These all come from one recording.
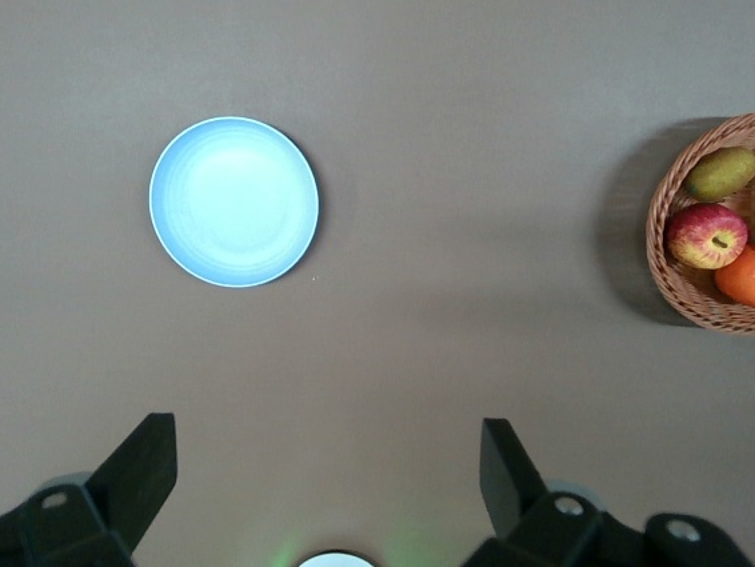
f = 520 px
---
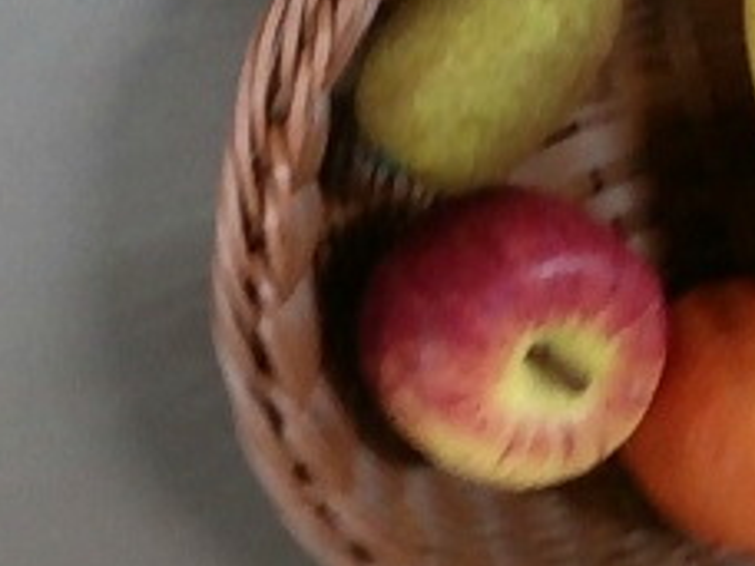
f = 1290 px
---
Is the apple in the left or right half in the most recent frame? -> Right.
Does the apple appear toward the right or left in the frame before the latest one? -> Right.
